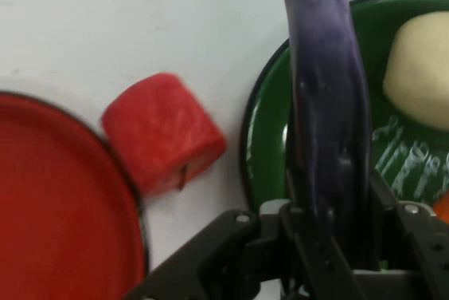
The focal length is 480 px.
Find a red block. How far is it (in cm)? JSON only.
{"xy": [163, 133], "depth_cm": 27.8}
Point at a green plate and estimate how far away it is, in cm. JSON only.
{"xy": [267, 148], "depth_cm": 30.8}
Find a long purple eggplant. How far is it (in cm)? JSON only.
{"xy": [326, 76], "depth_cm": 15.7}
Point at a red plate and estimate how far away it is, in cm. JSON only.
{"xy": [56, 213], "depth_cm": 32.5}
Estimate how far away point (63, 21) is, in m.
0.375
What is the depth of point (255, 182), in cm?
29.5
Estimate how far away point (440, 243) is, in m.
0.110
